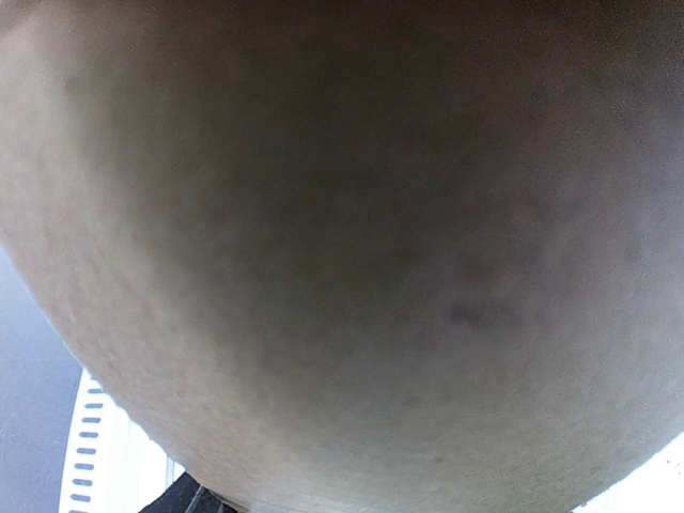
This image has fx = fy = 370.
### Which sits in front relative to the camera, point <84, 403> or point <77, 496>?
point <77, 496>

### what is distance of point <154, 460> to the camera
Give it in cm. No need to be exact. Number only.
17

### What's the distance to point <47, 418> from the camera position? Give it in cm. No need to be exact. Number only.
19

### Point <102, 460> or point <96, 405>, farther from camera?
point <96, 405>

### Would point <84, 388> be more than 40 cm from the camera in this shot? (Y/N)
N

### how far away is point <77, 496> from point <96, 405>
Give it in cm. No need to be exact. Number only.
7

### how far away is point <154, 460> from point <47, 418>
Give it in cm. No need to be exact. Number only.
10

